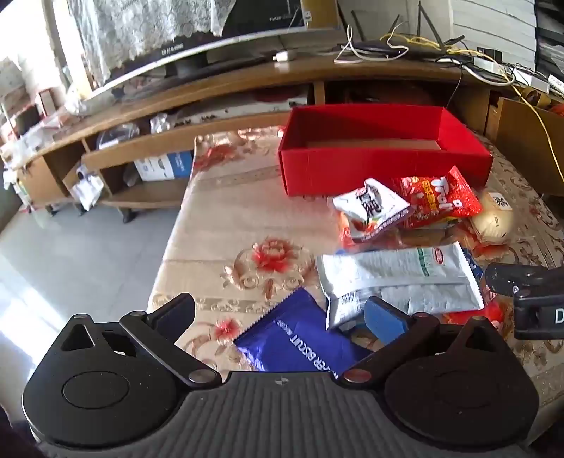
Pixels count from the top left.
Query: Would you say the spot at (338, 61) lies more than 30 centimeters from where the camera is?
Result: Yes.
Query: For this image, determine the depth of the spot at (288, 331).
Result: 20.6 centimeters.
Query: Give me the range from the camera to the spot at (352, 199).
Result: 27.4 centimeters.
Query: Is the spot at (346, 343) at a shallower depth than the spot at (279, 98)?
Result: Yes.
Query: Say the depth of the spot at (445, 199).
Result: 26.2 centimeters.
